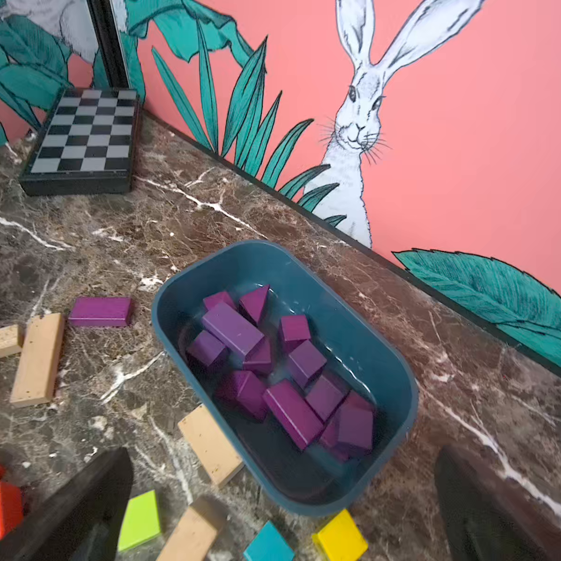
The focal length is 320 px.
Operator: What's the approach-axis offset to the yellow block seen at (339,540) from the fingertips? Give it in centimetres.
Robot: About 7.3 centimetres.
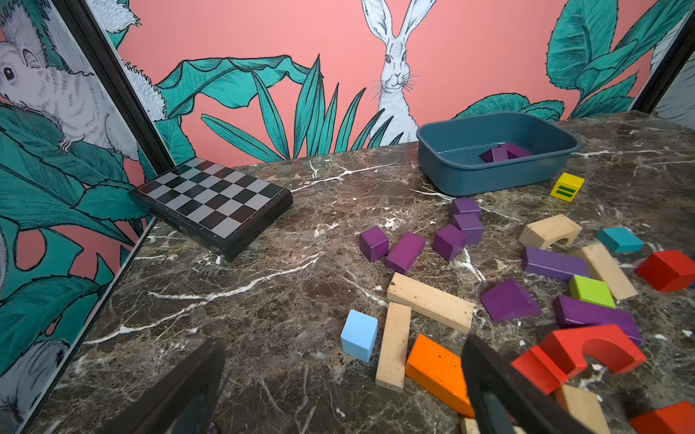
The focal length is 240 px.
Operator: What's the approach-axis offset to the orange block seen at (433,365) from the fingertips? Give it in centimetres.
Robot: About 6.8 centimetres.
